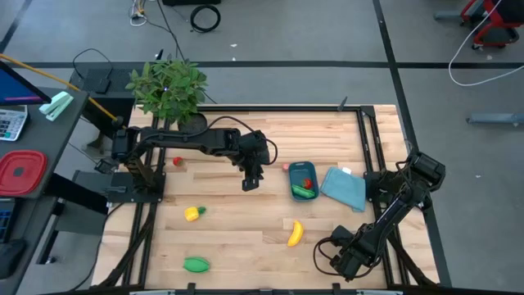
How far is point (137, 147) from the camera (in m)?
0.661
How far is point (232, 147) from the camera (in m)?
0.747
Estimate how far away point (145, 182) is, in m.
0.890
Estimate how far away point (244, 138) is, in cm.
74.6
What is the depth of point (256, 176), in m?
0.819
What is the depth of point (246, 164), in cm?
82.4
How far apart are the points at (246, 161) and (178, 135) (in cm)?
23.0
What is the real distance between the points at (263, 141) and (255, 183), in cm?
13.6
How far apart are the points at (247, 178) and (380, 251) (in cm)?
42.0
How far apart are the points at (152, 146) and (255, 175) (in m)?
0.315
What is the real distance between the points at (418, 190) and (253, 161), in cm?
45.2
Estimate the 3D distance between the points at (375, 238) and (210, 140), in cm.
51.0
